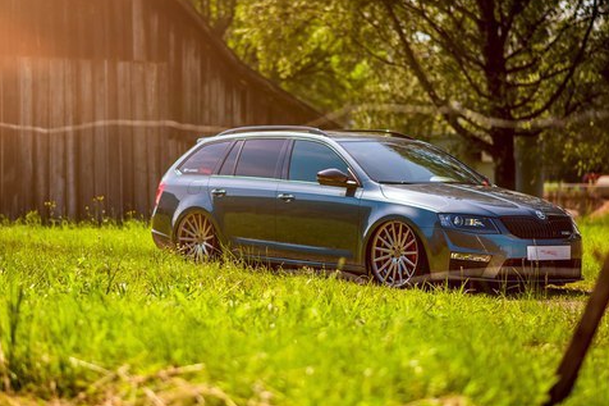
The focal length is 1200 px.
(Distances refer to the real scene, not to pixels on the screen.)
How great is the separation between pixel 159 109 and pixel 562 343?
17.9 m

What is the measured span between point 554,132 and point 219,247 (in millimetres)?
15534

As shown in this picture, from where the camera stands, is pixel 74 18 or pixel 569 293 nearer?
pixel 569 293

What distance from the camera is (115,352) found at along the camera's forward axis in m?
5.64

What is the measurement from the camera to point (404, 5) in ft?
80.8

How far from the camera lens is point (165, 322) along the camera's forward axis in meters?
6.22

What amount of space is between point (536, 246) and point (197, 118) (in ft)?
47.0

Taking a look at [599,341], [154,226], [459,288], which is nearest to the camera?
[599,341]

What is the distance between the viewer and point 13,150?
22165 millimetres

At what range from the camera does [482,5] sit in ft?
77.8

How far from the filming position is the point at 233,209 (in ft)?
43.1

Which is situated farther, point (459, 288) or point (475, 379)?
point (459, 288)

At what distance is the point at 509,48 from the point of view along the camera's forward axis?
2633 cm

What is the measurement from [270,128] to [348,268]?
224 cm

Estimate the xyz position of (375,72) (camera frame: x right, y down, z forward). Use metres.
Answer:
(1.91, -3.51, 32.33)

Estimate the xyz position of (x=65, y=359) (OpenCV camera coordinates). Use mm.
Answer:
(-1126, 737, 5673)

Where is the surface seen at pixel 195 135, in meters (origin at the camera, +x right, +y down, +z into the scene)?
(-2.26, -1.40, 24.77)

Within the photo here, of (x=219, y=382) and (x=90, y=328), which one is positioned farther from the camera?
(x=90, y=328)

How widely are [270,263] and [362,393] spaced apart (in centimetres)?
825

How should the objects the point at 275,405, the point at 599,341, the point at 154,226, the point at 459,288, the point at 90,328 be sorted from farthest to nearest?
the point at 154,226, the point at 459,288, the point at 599,341, the point at 90,328, the point at 275,405

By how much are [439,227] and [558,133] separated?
56.3 feet

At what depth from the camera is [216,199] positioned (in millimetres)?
13338

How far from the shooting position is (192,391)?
16.4ft
